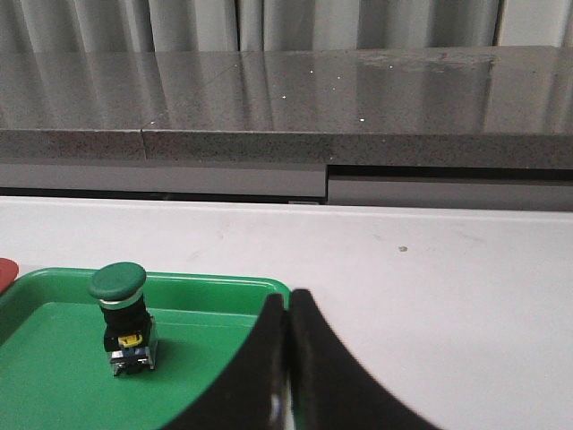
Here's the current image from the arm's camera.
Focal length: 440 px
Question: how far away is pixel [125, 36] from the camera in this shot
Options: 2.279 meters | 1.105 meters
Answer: 1.105 meters

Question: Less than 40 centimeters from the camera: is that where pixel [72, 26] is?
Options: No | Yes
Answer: No

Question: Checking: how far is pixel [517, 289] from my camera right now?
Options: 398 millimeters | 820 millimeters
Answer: 398 millimeters

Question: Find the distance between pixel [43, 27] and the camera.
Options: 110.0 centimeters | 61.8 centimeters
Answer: 110.0 centimeters

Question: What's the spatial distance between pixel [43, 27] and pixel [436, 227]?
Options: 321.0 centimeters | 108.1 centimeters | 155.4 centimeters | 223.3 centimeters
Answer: 108.1 centimeters

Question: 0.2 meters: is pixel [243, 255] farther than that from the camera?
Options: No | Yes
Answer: Yes

